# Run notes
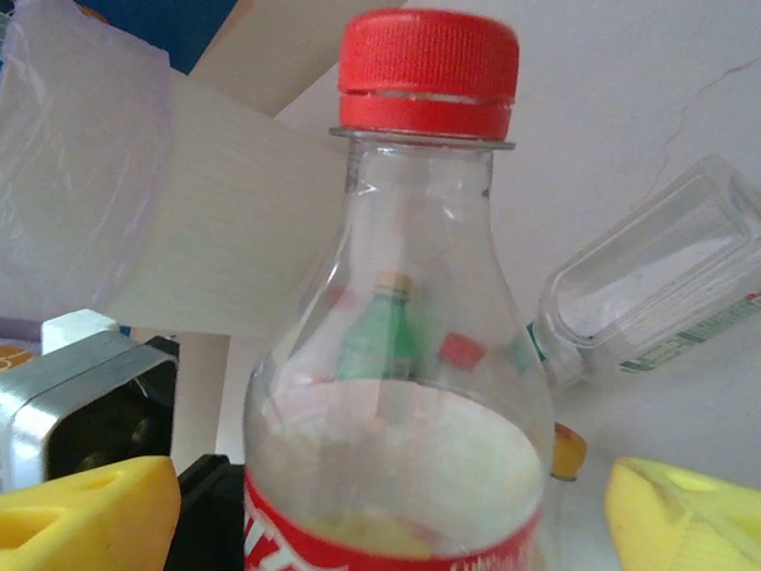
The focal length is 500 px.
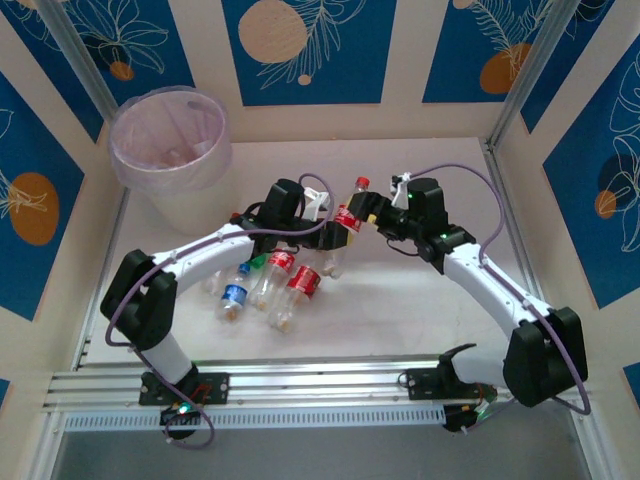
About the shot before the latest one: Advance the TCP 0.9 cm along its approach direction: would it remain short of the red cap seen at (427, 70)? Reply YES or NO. YES
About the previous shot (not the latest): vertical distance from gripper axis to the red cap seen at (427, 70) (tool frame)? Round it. Up 7 cm
